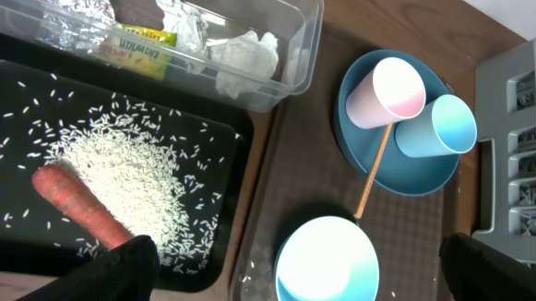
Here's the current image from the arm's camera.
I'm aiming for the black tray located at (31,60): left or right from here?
left
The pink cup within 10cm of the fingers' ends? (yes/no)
no
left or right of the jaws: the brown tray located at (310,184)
right
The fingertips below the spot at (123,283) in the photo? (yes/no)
no
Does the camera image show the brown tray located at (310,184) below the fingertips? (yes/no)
no
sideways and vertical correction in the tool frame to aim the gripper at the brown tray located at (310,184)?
right by 1.7cm / down by 14.0cm
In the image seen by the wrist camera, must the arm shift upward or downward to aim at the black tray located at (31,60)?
up
